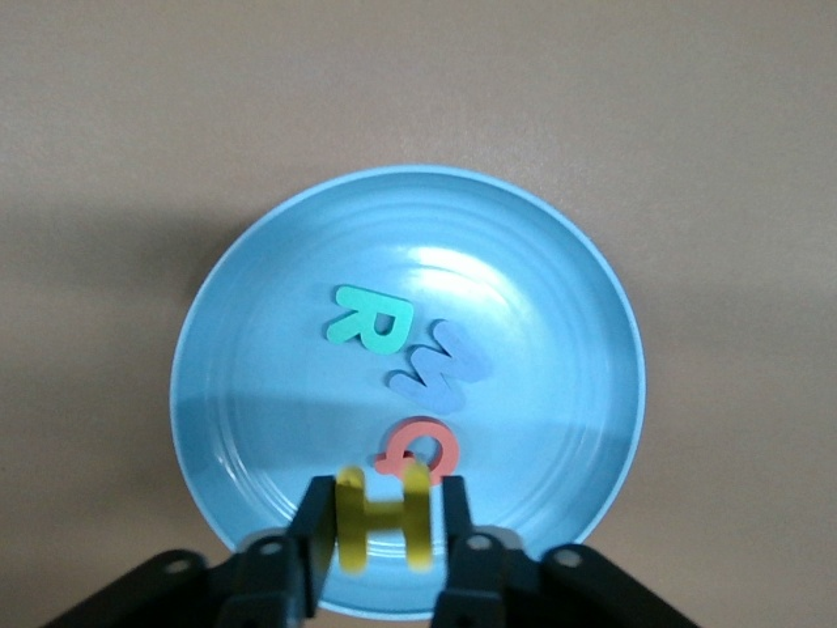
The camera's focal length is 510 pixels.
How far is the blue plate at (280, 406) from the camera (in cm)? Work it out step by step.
True size ≈ 19.1 cm
Opposite edges: (176, 351), (642, 367)
Size in the image = sqrt((642 - 176)^2 + (367 - 351)^2) = 466 px
Depth = focal length * true size / size in the image = 510 * 19.1 / 466 = 20.9 cm
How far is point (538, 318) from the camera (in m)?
0.228
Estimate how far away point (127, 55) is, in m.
0.199
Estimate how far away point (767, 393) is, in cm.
25.3
